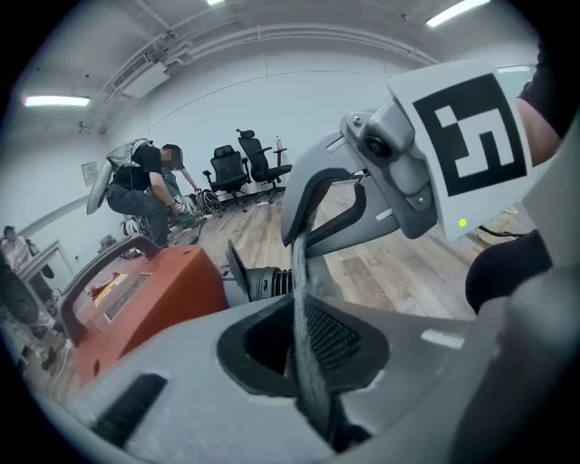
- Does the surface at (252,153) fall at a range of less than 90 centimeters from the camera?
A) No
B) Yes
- A)
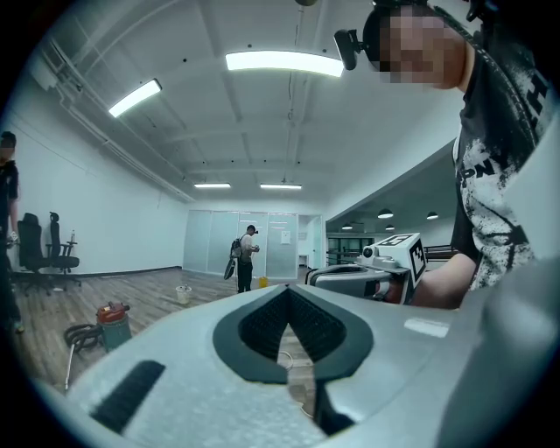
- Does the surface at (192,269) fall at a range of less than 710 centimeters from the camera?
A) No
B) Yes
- B)
